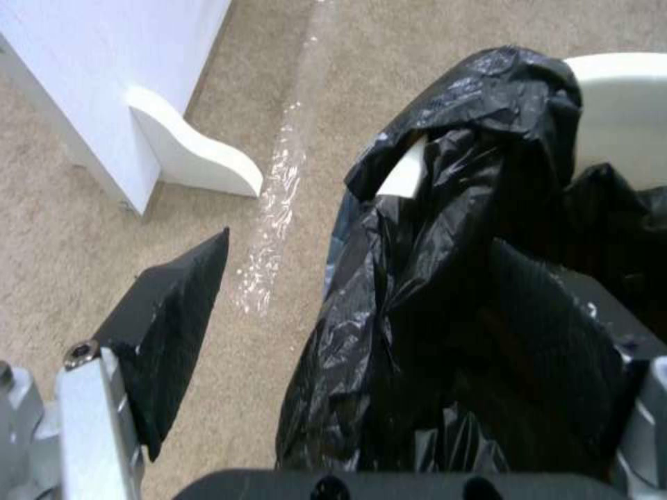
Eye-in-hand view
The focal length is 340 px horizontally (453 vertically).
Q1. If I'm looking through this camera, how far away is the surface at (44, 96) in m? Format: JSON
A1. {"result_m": 0.297}

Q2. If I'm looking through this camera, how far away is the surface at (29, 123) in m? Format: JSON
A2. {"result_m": 0.556}

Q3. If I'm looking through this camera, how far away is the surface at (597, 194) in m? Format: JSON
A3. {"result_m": 0.169}

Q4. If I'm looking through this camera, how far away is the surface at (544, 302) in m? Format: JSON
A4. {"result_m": 0.105}

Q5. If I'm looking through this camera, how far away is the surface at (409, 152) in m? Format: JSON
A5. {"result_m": 0.134}

